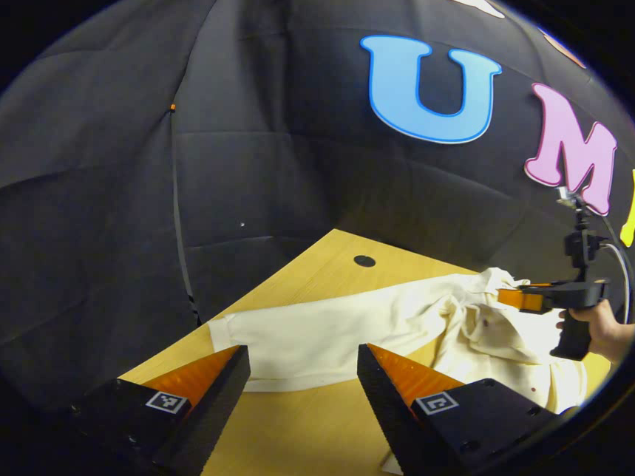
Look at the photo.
Subtracting the depth of the spot at pixel 481,225 from that of the spot at pixel 210,186 gives 83 millimetres.
The Euclidean distance from the spot at pixel 208,324 to the spot at pixel 481,225 measures 618 millimetres.
The segment joining the spot at pixel 249,296 and the spot at pixel 140,163 has a length of 426 millimetres.
